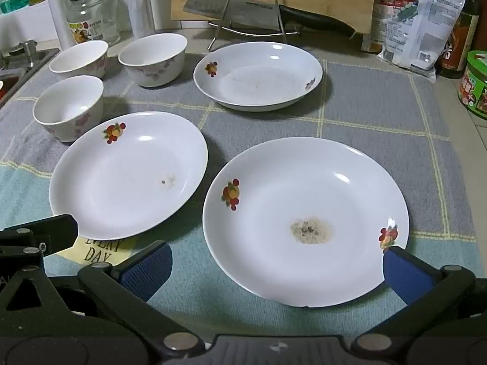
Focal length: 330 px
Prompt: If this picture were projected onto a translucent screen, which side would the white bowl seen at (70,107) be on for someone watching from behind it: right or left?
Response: right

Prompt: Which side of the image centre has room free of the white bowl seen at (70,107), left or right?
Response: right

